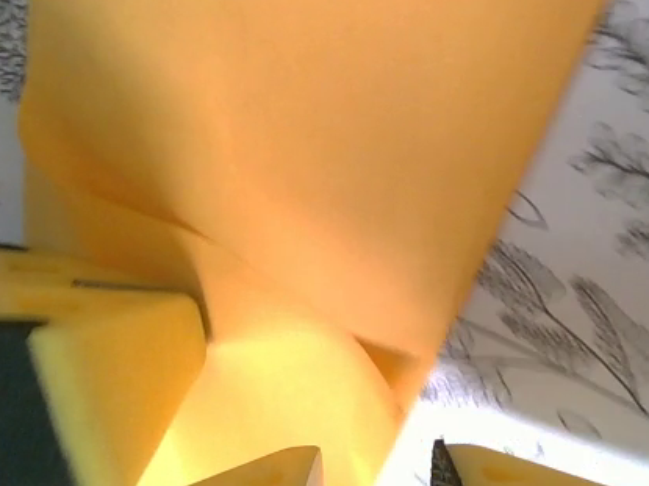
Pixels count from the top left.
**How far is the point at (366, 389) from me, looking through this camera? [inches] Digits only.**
4.4

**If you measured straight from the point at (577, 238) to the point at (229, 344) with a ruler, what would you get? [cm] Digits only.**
7.2

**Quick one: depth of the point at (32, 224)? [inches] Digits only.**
5.6

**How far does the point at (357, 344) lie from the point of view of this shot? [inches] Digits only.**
4.3

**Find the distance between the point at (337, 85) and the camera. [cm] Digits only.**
9.3

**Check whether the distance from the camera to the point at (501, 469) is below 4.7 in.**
Yes

